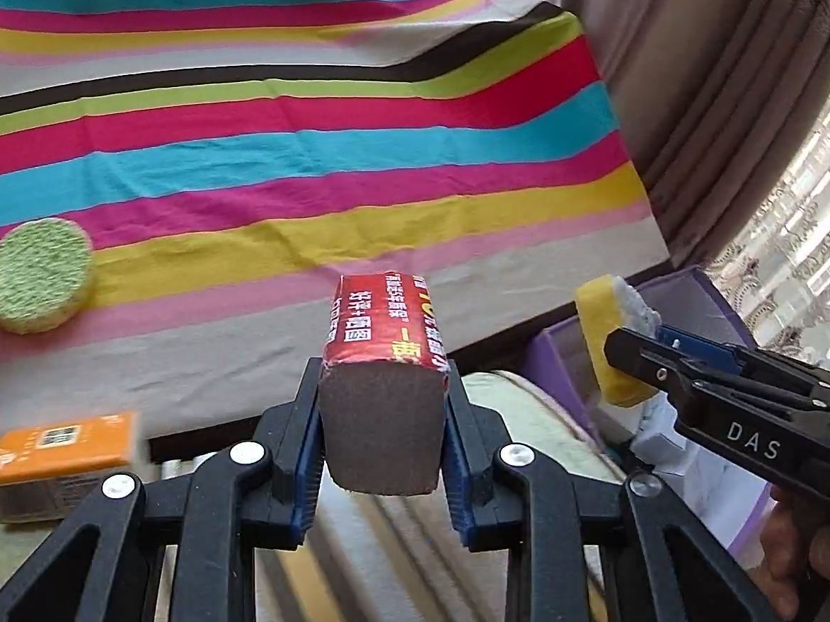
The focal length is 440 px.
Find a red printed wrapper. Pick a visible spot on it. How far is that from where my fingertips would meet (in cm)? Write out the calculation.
Where the fingertips would meet: pixel (377, 371), depth ≈ 13.1 cm
Red printed wrapper: pixel (387, 327), depth ≈ 10.0 cm
Forward = object depth - fingertip depth = 10.0 - 13.1 = -3.1 cm
Right of the fingertips ≈ 0.2 cm
Down from the fingertips ≈ -1.9 cm
Total distance = sqrt(forward^2 + right^2 + down^2) = sqrt((-3.1)^2 + 0.2^2 + (-1.9)^2) = 3.6 cm
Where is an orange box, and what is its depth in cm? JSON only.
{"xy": [58, 458], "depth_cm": 11.9}
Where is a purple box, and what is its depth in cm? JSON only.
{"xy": [691, 306], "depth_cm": 41.9}
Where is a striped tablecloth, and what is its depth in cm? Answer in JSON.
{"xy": [245, 164], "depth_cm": 32.5}
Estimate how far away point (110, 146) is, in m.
0.300
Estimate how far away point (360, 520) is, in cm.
13.8
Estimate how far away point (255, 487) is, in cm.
7.1
